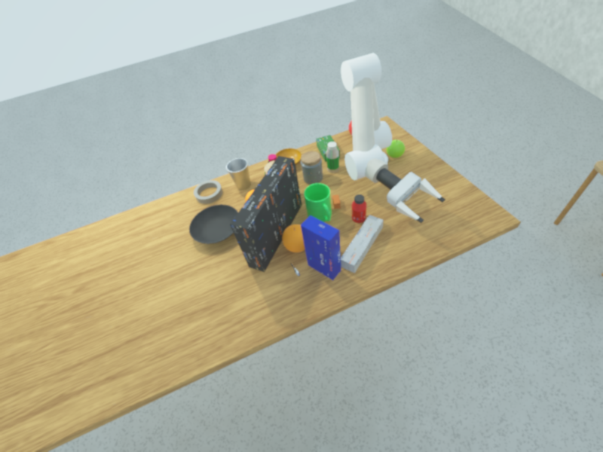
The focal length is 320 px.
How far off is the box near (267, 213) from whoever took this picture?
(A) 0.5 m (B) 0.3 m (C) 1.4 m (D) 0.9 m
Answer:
D
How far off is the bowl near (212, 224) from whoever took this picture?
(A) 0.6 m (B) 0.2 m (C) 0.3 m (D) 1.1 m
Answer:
D
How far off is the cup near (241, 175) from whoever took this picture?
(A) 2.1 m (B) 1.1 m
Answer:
B
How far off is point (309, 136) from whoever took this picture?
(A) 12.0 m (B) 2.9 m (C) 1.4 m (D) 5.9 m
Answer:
B
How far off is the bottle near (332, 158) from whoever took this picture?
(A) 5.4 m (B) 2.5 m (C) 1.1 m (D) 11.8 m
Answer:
C
